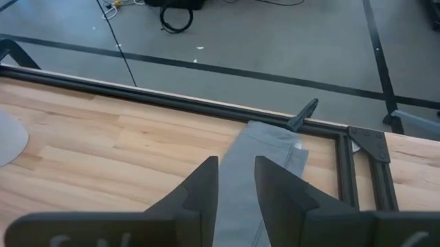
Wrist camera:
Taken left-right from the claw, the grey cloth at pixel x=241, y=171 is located 2.7 centimeters to the right.
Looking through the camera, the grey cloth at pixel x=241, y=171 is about 37.3 centimeters away.
